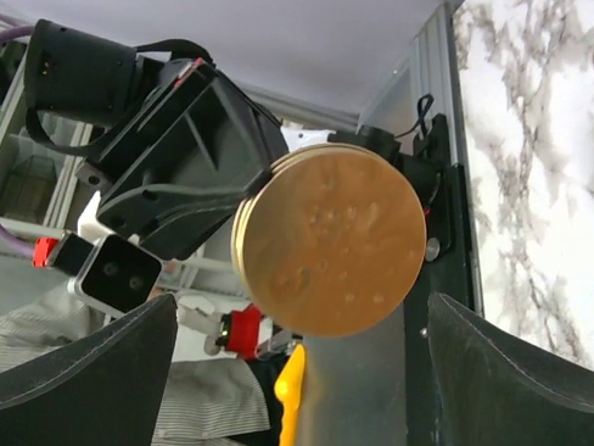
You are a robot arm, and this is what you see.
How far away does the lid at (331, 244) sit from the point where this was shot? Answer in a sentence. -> From where the picture was taken, the lid at (331, 244) is about 0.206 metres away.
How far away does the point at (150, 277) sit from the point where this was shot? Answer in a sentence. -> From where the picture was taken, the point at (150, 277) is about 0.310 metres away.
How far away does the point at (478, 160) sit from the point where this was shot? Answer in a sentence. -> From where the picture was taken, the point at (478, 160) is about 0.552 metres away.
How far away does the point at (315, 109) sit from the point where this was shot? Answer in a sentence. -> From where the picture was taken, the point at (315, 109) is about 0.945 metres away.
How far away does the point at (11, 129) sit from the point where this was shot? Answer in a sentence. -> From where the picture was taken, the point at (11, 129) is about 2.159 metres away.
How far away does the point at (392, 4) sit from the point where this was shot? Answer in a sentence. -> From where the picture was taken, the point at (392, 4) is about 0.714 metres away.
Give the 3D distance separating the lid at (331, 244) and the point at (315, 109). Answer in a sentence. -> The segment joining the lid at (331, 244) and the point at (315, 109) has a length of 0.775 metres.
